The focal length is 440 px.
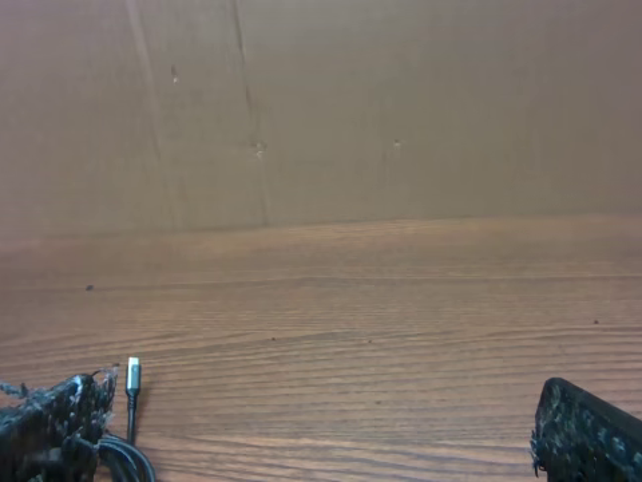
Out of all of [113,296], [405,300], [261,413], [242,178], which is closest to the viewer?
[261,413]

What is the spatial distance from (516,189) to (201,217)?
18.16 inches

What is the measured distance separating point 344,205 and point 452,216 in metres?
0.156

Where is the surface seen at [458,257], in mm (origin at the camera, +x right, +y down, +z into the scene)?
(163, 20, 513)

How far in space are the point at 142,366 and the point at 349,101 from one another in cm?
39.9

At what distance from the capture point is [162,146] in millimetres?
627

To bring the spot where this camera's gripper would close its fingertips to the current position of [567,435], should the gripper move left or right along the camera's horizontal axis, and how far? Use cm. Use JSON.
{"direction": "right", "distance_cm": 4.7}

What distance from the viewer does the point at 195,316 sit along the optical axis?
45.9cm

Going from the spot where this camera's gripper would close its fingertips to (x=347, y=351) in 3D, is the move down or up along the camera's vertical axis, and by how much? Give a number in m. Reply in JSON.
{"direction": "down", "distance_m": 0.064}

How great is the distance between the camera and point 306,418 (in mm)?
324

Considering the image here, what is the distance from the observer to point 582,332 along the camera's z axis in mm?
375

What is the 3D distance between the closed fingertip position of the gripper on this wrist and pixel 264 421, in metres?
0.255

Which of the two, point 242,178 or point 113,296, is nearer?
point 113,296

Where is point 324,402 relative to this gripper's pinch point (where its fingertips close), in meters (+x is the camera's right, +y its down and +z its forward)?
(0.001, 0.090, 0.240)

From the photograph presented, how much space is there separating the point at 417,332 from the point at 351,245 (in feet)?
0.645

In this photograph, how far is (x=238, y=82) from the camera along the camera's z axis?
0.577 m

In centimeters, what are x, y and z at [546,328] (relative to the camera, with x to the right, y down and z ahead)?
(20.2, 7.9, 38.4)

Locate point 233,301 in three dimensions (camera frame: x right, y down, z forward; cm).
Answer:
(-9.6, 6.7, 47.9)

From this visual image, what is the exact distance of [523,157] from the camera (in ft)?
1.878

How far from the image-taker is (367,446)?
0.295 m

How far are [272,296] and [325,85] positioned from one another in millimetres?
284

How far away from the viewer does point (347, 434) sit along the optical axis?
1.005ft

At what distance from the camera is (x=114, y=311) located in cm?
48.8

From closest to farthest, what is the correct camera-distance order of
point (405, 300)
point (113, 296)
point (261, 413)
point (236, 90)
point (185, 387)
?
point (261, 413), point (185, 387), point (405, 300), point (113, 296), point (236, 90)

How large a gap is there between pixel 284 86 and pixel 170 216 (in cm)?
26.7

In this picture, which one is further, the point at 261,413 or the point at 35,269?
the point at 35,269

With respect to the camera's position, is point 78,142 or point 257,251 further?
point 78,142
